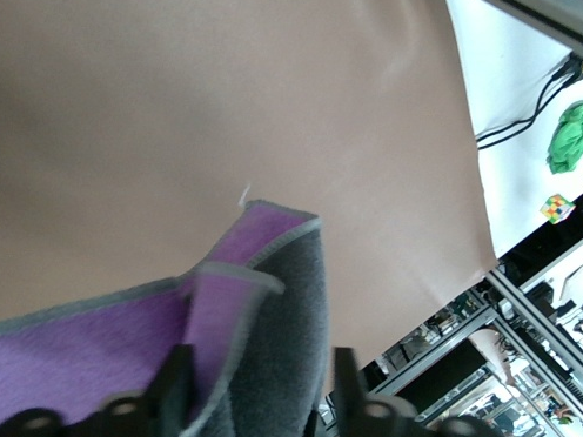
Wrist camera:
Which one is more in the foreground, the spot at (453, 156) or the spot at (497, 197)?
The nearer one is the spot at (453, 156).
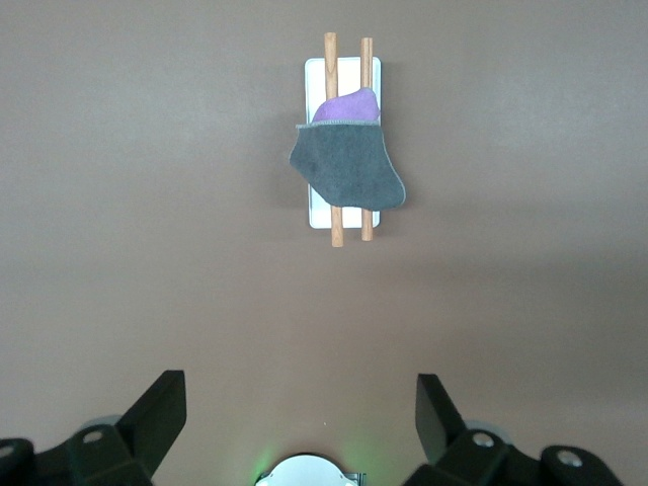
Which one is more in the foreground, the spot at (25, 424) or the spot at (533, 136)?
The nearer one is the spot at (533, 136).
